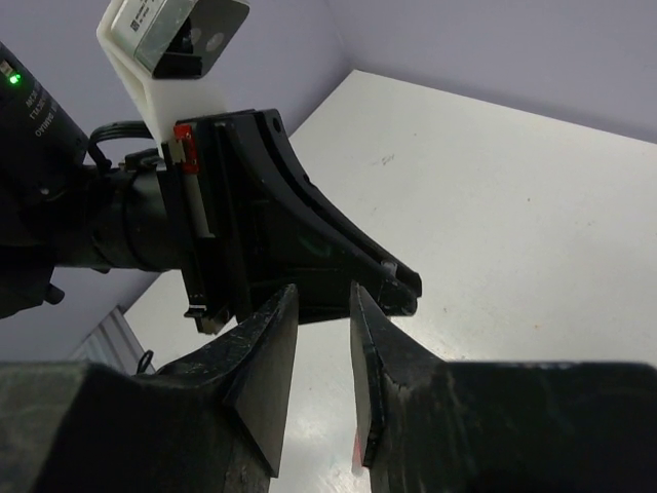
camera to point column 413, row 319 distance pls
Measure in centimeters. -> 53.4
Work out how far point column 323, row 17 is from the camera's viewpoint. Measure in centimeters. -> 81.9
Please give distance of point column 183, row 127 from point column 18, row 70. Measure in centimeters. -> 7.6
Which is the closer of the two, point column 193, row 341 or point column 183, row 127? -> point column 183, row 127
